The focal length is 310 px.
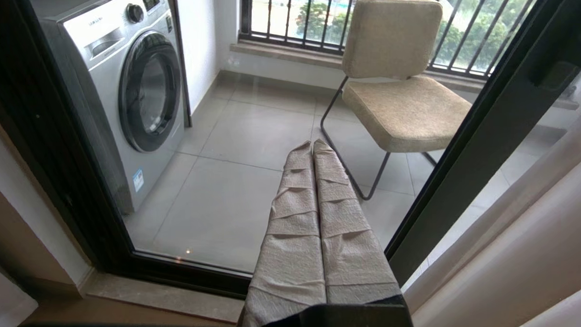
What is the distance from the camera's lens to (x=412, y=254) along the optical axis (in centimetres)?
81.6

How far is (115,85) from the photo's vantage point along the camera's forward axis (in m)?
1.00

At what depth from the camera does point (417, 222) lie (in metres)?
0.74

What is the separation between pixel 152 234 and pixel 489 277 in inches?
47.50

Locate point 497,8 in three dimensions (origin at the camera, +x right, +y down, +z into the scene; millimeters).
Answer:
(1220, -909, 1829)

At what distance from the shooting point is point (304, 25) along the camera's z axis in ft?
6.84

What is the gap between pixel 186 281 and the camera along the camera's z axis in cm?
114.0

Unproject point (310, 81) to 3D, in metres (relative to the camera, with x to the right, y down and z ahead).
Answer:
(0.142, -0.580, 2.209)

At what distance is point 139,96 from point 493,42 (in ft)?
6.80

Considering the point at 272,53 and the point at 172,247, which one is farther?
the point at 272,53

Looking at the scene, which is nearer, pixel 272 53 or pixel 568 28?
pixel 568 28

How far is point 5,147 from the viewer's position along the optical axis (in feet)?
2.31

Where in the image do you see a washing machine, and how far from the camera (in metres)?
(132, 87), 1.077 metres

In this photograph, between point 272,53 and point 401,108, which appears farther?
point 272,53

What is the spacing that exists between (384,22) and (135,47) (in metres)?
1.15

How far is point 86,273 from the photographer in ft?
3.53

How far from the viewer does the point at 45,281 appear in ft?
3.32

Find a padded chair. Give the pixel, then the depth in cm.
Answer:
(400, 87), 169.7 cm

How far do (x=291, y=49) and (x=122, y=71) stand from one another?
1.34 metres
